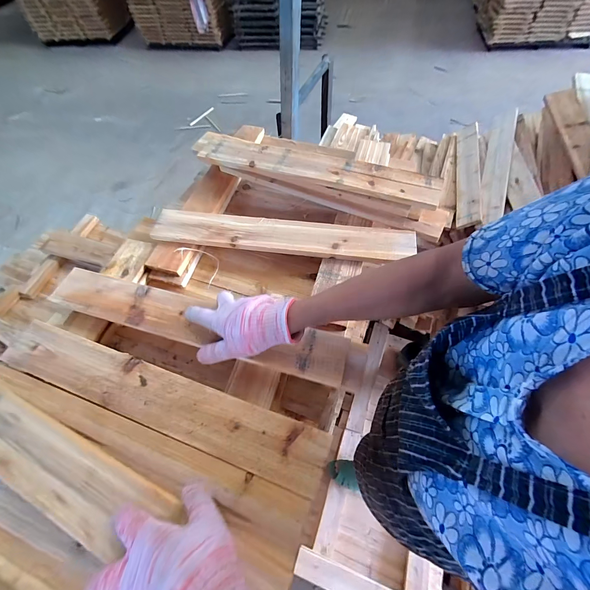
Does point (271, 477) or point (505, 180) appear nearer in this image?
point (271, 477)

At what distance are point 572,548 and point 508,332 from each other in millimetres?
141

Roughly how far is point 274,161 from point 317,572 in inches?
49.02

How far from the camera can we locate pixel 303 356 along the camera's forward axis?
0.420m

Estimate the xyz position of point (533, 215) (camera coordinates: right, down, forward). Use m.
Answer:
(0.203, -0.068, 0.251)

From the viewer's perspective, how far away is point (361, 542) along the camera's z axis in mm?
1039

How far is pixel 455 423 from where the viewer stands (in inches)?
10.94

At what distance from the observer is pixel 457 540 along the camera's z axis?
0.242 m

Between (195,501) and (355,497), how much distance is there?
40.29 inches

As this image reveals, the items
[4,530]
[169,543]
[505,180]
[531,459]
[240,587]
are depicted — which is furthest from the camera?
[505,180]

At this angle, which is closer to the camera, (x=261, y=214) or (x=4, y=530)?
(x=4, y=530)

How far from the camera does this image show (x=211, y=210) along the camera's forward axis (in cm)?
61.8

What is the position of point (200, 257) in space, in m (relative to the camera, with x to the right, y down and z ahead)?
(-0.189, -0.076, 0.588)

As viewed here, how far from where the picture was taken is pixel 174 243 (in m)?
0.573

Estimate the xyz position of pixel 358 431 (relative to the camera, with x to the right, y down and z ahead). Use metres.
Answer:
(0.262, 0.566, 1.220)

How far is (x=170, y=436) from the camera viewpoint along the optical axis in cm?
37.5

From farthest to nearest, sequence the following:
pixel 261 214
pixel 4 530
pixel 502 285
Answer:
pixel 261 214 > pixel 4 530 > pixel 502 285

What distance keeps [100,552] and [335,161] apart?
0.662 metres

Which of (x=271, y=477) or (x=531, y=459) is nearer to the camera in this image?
(x=531, y=459)

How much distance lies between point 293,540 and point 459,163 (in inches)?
46.07

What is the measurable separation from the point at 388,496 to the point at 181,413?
1.132 ft

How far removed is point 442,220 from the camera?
1.820 ft

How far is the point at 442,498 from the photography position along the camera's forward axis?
0.269 meters
